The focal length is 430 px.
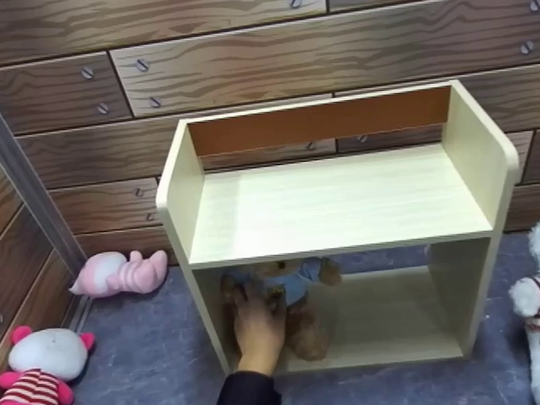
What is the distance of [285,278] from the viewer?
0.726 m

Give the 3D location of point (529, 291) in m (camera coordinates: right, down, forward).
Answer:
(0.390, 0.135, 0.655)

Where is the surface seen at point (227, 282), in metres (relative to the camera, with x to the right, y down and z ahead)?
(-0.071, 0.134, 0.726)

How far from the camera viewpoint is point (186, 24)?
2.178ft

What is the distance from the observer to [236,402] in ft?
1.851

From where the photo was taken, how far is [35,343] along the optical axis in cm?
76.5

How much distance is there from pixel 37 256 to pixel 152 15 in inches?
21.15

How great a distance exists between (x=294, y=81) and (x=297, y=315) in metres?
0.402

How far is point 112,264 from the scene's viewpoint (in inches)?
35.86

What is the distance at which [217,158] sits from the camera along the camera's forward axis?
83.2 centimetres

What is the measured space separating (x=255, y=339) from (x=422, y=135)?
1.473 feet

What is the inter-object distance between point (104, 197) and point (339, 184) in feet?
1.626

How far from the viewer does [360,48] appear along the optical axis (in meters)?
0.686

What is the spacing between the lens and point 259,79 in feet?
2.373

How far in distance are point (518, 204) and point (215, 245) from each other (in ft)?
2.152

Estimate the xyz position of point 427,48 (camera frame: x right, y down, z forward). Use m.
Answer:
(0.246, -0.242, 0.681)

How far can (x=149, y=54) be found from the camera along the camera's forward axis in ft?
2.278

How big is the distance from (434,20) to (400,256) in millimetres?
459
